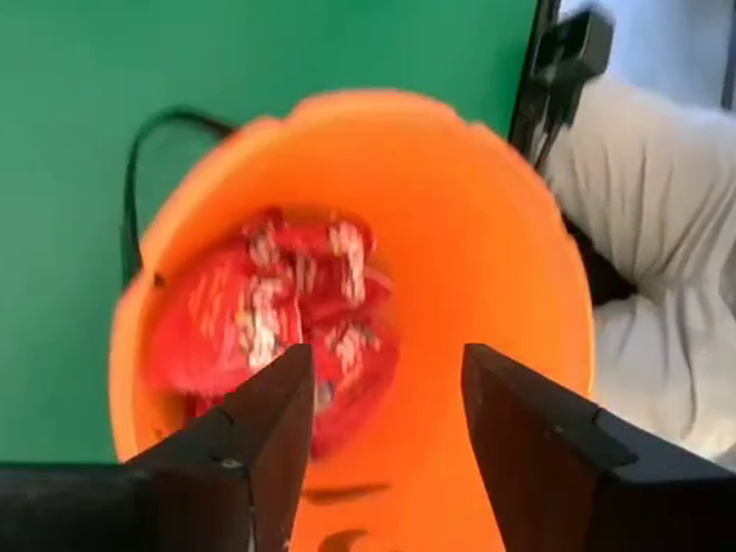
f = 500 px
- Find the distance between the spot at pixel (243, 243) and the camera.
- around 26.0 cm
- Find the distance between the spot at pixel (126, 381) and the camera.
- around 11.9 cm
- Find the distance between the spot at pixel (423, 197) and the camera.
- around 22.6 cm
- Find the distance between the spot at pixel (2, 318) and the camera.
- around 21.4 cm
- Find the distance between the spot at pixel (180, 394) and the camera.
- around 24.9 cm
